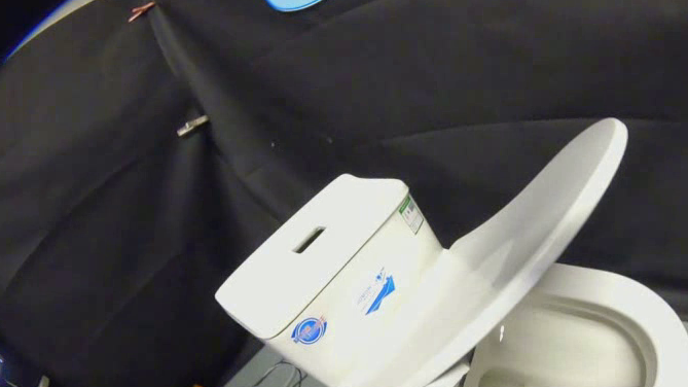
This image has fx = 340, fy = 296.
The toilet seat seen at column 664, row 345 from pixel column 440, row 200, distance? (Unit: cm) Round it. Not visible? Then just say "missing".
65
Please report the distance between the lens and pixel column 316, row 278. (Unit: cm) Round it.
46
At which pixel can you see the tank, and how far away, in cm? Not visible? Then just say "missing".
column 330, row 278, 46 centimetres
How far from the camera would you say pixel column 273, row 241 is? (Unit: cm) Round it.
61
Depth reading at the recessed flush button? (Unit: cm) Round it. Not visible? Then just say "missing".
60
